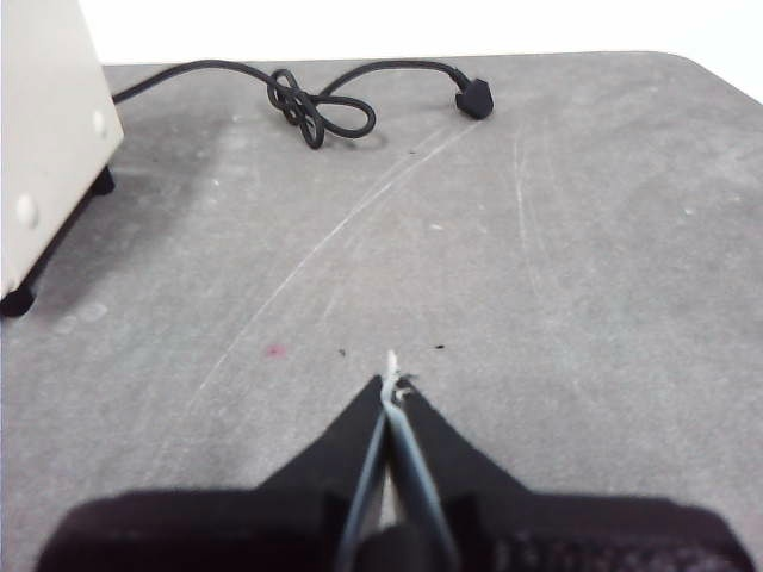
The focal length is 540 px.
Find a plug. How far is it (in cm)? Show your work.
Location: (472, 97)
Edge pixels: (464, 113), (489, 87)
Size in the image = √((489 - 464)² + (113 - 87)²) = 36 px
True size ≈ 3.7 cm
Distance from the camera = focal length · true size / size in the image = 540 · 3.7 / 36 = 55.5 cm
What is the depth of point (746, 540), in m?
0.206
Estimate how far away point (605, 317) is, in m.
0.305
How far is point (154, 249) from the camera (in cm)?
35.9
